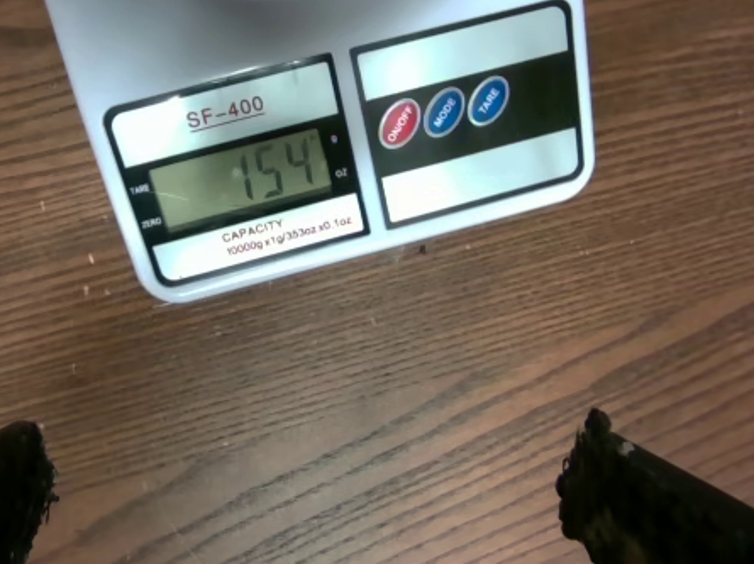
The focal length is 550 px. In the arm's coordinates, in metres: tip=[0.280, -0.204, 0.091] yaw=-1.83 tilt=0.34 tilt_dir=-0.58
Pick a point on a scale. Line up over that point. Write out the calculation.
Scale: at (334, 99)
Where the gripper would land: (286, 320)
Offset right in the image ≈ 0.014 m
Offset up in the image ≈ 0.072 m
Image right, in the arm's axes = (cos(yaw), sin(yaw)) = (cos(-1.83), sin(-1.83)) = (-0.256, -0.967)
Image up, in the arm's axes = (-sin(yaw), cos(yaw)) = (0.967, -0.256)
Move = offset right * image right + offset up * image up = 0.014 * (-0.256, -0.967) + 0.072 * (0.967, -0.256) = (0.066, -0.032) m
Target = tip + move = (0.280, -0.204) + (0.066, -0.032) = (0.346, -0.236) m
Length of the move = sqrt(0.066^2 + (-0.032)^2) = 0.073 m
Lined up to begin with (within 0.02 m)? 0.073 >= 0.02, so no
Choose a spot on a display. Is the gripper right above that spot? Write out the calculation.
Display: at (239, 180)
Where the gripper would land: (286, 320)
Offset right in the image ≈ -0.015 m
Offset up in the image ≈ 0.048 m
Image right, in the arm's axes = (cos(yaw), sin(yaw)) = (cos(-1.83), sin(-1.83)) = (-0.256, -0.967)
Image up, in the arm's axes = (-sin(yaw), cos(yaw)) = (0.967, -0.256)
Move = offset right * image right + offset up * image up = -0.015 * (-0.256, -0.967) + 0.048 * (0.967, -0.256) = (0.050, 0.002) m
Target = tip + move = (0.280, -0.204) + (0.050, 0.002) = (0.330, -0.202) m
Length of the move = sqrt(0.050^2 + 0.002^2) = 0.050 m
Lined up (within 0.02 m)? 0.050 >= 0.02, so no
